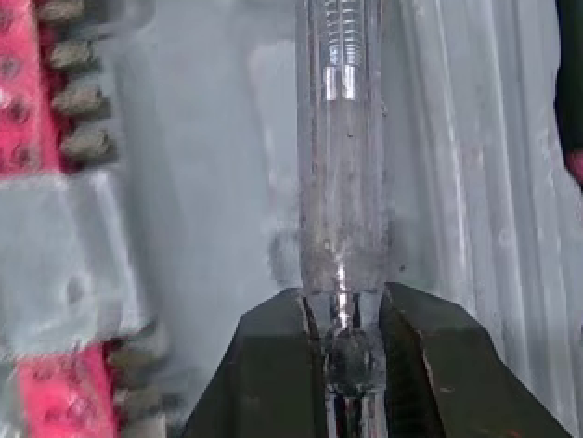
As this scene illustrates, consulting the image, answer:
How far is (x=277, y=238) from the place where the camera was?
127 millimetres

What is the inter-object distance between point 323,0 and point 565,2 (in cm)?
3.9

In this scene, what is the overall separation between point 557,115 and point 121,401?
0.299ft

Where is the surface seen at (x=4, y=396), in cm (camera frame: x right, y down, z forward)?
(-5.5, 3.4, 13.5)

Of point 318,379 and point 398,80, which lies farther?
point 398,80

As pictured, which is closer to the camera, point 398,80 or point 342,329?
point 342,329

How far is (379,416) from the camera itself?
98mm

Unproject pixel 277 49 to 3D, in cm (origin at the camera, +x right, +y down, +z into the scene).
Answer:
(-0.3, -2.8, 12.3)

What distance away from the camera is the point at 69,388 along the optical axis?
0.129 metres

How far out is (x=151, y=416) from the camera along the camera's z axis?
0.437ft

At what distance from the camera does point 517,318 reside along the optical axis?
12.0 cm

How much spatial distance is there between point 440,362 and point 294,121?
0.061 m

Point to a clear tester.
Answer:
[342, 121]

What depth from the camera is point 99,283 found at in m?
0.126

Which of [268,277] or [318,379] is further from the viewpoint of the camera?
[268,277]

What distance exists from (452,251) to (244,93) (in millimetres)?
44

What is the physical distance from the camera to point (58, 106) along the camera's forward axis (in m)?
0.124

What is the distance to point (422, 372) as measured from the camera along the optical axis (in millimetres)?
74
